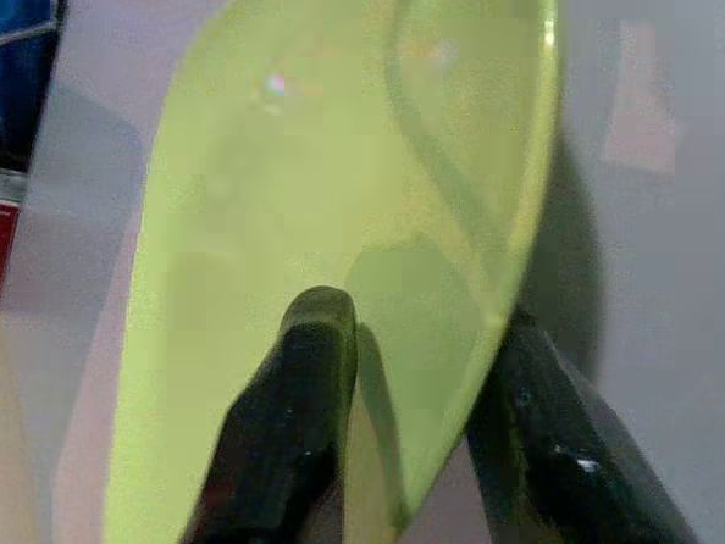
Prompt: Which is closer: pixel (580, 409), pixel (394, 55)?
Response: pixel (580, 409)

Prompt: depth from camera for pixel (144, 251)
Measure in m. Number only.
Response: 0.227

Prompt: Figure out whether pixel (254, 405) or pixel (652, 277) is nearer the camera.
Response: pixel (254, 405)

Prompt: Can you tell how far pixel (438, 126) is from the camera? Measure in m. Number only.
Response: 0.108

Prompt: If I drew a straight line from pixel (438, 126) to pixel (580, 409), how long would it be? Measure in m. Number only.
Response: 0.068

